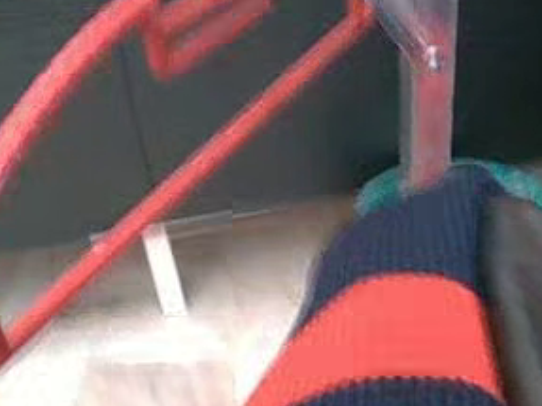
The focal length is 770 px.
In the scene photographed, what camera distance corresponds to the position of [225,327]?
119.8cm

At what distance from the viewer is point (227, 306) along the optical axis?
1241 millimetres

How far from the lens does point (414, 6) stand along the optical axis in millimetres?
324

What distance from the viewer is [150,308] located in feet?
4.12

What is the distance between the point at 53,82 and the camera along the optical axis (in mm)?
251

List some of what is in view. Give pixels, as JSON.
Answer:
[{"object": "garment", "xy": [391, 340]}]
